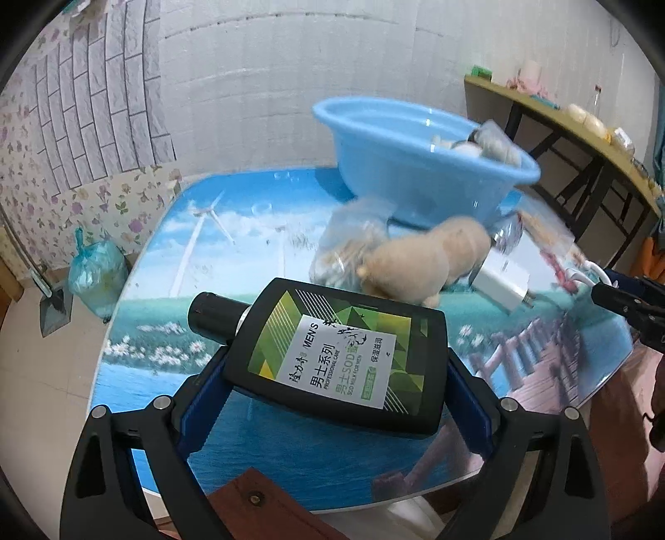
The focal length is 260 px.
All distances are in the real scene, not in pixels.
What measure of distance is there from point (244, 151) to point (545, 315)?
2.551 ft

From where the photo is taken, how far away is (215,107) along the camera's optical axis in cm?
52.7

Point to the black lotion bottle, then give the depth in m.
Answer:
[339, 355], 0.092 m

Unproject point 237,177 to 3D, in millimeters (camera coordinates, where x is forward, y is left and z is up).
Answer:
(301, 128, 133)

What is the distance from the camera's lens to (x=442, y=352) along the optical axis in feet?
0.303

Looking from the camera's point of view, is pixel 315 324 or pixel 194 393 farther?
pixel 315 324

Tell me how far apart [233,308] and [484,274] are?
0.176 meters

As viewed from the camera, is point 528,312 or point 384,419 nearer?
point 384,419

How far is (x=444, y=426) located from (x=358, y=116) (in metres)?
0.348

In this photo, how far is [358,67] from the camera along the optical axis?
513 mm

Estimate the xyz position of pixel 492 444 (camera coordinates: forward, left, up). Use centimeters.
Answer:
(5.2, -4.6, -4.9)

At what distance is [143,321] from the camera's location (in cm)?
15.0

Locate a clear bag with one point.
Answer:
[345, 254]

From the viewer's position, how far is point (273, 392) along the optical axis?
8.4cm

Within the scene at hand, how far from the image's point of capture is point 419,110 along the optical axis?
30.6cm

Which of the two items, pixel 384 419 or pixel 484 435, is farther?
pixel 384 419

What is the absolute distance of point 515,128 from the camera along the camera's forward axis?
558 millimetres

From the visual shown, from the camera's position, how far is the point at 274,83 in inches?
20.31

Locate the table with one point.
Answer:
[216,233]

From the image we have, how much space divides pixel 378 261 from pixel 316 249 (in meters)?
0.086
